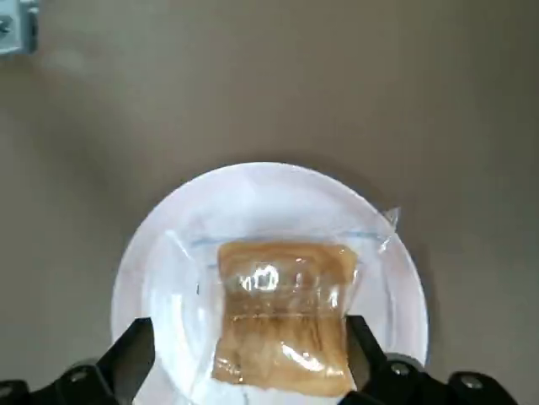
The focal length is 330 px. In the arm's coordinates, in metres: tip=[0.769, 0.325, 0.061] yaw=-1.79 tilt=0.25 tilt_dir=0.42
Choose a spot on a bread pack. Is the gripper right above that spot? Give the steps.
Bread pack: at (282, 316)
Spot straight below the gripper: (259, 309)
Offset right in the picture ~ 0.012 m
Offset up in the picture ~ -0.003 m
Picture right, in the arm's axes = (cos(yaw), sin(yaw)) = (cos(-1.79), sin(-1.79)) = (-0.217, -0.976)
Picture up, in the arm's axes = (-sin(yaw), cos(yaw)) = (0.976, -0.217)
Move = offset right * picture right + offset up * picture up = 0.012 * (-0.217, -0.976) + (-0.003) * (0.976, -0.217) = (-0.006, -0.011) m
New position = tip + move = (0.769, 0.325) + (-0.006, -0.011) = (0.763, 0.314) m
Length of the move = sqrt((-0.006)**2 + (-0.011)**2) = 0.013 m
Lined up (within 0.02 m)? 0.013 < 0.02, so yes
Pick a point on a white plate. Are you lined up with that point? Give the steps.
White plate: at (160, 244)
Spot straight below the gripper: (259, 309)
Offset right in the picture ~ -0.072 m
Offset up in the picture ~ 0.033 m
Picture right, in the arm's axes = (cos(yaw), sin(yaw)) = (cos(-1.79), sin(-1.79)) = (-0.217, -0.976)
Picture up, in the arm's axes = (-sin(yaw), cos(yaw)) = (0.976, -0.217)
Move = offset right * picture right + offset up * picture up = -0.072 * (-0.217, -0.976) + 0.033 * (0.976, -0.217) = (0.048, 0.063) m
New position = tip + move = (0.769, 0.325) + (0.048, 0.063) = (0.817, 0.388) m
Length of the move = sqrt(0.048**2 + 0.063**2) = 0.079 m
Lined up (within 0.02 m)? 0.079 >= 0.02, so no
